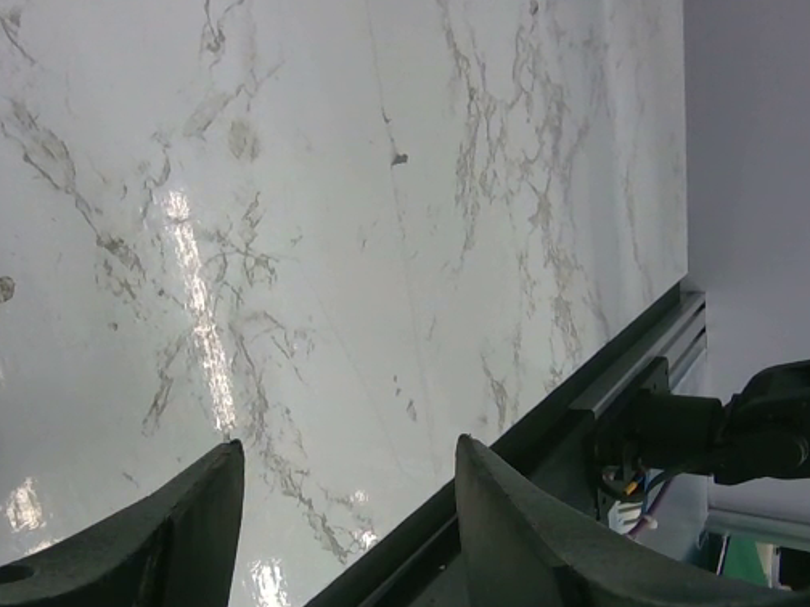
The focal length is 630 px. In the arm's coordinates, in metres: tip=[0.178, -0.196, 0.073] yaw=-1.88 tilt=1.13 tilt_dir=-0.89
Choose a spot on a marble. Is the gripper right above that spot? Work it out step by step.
Marble: at (319, 225)
Spot straight below the gripper: (184, 434)
Offset right in the picture ≈ 0.056 m
Offset up in the picture ≈ 0.074 m
Picture right, in the arm's axes = (cos(yaw), sin(yaw)) = (cos(-1.88), sin(-1.88)) = (-0.304, -0.953)
Picture up, in the arm's axes = (-sin(yaw), cos(yaw)) = (0.953, -0.304)
Move = offset right × picture right + offset up × picture up = 0.056 × (-0.304, -0.953) + 0.074 × (0.953, -0.304) = (0.053, -0.076) m
New position = tip + move = (0.178, -0.196) + (0.053, -0.076) = (0.231, -0.272) m
Distance to move = √(0.053² + (-0.076)²) = 0.093 m
Lined up (within 0.02 m)? 0.093 ≥ 0.02, so no
